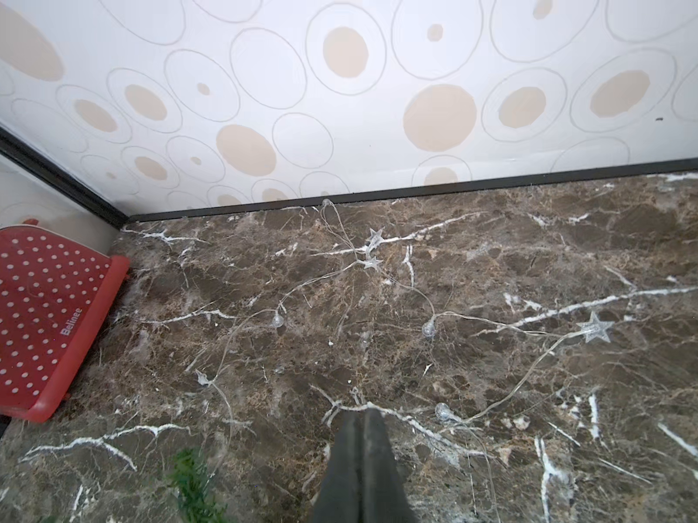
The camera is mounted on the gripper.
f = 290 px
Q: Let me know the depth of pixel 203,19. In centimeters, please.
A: 36.4 cm.
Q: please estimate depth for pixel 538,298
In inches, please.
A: 14.2 in.
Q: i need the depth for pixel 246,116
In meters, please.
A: 0.473 m.
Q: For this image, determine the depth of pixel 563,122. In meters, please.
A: 0.398 m.
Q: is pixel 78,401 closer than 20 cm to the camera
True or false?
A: False.
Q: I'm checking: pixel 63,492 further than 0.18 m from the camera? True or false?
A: True.
